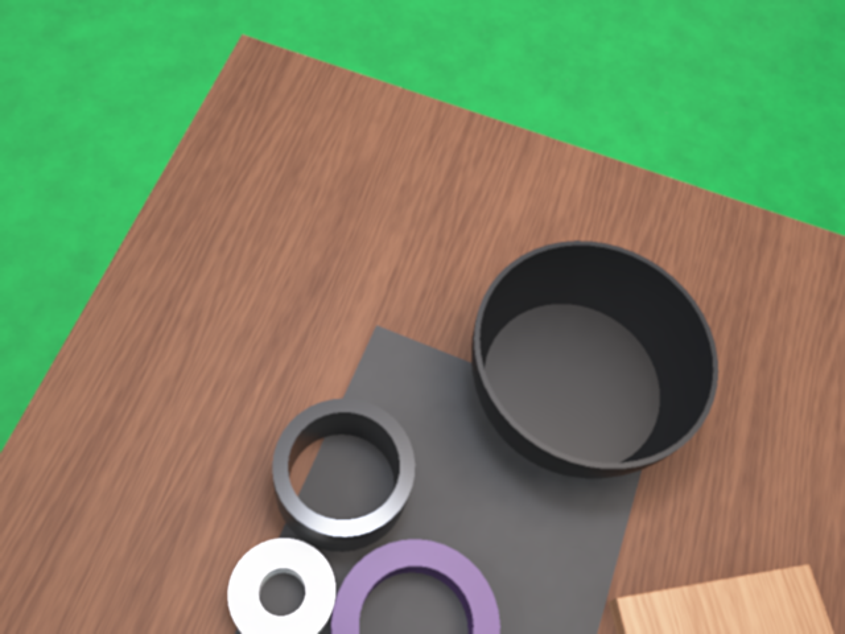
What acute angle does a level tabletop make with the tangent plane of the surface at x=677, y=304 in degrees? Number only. 86
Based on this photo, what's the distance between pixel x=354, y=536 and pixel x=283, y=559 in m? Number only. 0.053
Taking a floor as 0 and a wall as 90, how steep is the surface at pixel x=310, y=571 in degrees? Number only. 1
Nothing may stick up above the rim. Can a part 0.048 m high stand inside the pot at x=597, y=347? yes
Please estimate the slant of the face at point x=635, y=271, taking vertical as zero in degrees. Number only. 5
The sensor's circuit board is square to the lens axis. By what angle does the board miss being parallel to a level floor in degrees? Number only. 27
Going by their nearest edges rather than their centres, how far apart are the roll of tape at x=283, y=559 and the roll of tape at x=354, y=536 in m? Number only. 0.004
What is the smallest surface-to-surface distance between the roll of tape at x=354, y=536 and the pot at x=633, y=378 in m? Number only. 0.059
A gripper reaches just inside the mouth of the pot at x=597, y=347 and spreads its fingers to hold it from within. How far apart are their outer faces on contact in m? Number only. 0.170
